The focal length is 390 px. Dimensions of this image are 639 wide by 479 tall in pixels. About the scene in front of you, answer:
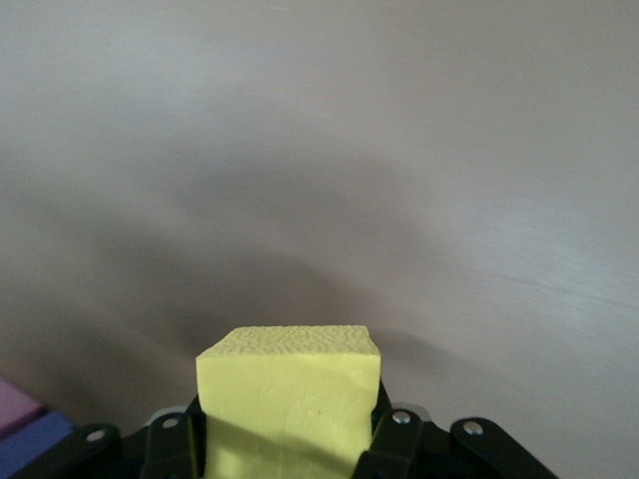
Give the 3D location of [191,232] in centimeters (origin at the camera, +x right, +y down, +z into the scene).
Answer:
(-7.7, -0.5, 22.9)

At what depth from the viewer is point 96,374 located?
9.75 inches

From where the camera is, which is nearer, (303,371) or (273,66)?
(303,371)

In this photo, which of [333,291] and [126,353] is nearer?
[333,291]

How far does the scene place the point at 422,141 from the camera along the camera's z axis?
0.199 m

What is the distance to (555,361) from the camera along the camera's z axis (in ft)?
0.631

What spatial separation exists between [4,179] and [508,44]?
0.314 metres

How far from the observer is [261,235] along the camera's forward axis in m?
0.220

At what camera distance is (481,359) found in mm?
200

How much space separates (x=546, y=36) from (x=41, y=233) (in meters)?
0.313

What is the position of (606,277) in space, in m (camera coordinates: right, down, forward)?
(0.138, 0.018, 0.186)

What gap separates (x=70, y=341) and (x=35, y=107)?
0.153 m

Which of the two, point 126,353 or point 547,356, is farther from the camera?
point 126,353

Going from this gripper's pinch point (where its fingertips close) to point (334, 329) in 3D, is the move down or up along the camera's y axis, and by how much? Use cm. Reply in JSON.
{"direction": "up", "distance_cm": 2.1}

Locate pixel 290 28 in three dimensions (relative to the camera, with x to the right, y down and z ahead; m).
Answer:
(-0.017, -0.117, 0.210)

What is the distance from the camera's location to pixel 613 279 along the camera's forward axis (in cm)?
18.5

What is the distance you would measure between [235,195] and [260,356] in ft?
0.389

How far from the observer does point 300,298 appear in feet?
0.714

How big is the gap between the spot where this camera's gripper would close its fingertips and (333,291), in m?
0.061

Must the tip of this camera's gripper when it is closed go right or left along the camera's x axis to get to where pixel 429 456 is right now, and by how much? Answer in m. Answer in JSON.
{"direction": "right", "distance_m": 0.039}

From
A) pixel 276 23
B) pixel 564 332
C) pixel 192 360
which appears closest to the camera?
pixel 564 332

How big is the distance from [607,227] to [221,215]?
0.657 ft

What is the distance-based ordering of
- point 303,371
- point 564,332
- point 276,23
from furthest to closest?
1. point 276,23
2. point 564,332
3. point 303,371

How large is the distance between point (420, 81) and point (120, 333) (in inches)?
9.12

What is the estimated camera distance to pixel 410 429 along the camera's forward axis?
0.354 ft

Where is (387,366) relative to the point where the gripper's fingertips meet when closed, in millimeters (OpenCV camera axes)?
(47, 9, 46)

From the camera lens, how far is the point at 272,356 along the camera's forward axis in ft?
0.416
